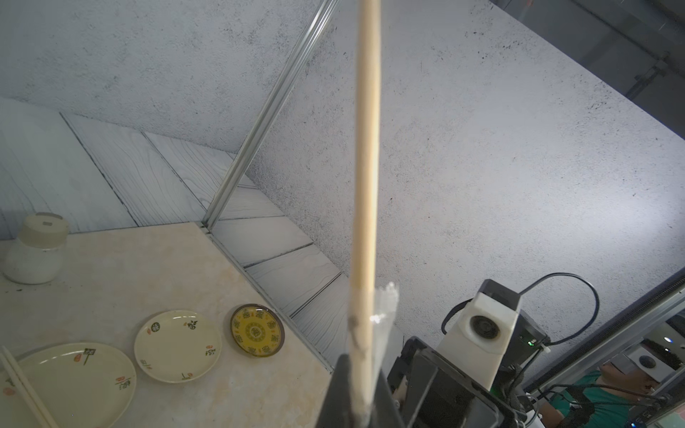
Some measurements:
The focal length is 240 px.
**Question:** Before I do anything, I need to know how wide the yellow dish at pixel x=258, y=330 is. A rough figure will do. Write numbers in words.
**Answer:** Six inches

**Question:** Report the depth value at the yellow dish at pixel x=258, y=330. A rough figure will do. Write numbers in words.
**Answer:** Twenty-five inches

